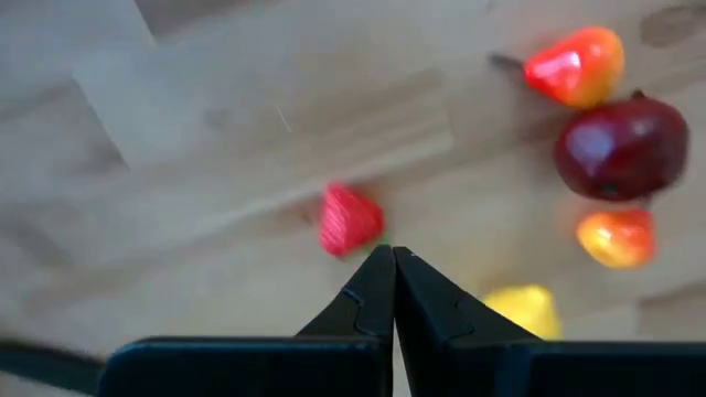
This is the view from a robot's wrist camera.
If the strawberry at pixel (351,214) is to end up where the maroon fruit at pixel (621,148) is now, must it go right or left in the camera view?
right
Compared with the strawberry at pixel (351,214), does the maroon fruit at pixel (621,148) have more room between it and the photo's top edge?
no
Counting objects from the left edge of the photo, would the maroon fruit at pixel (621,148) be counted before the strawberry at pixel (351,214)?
no
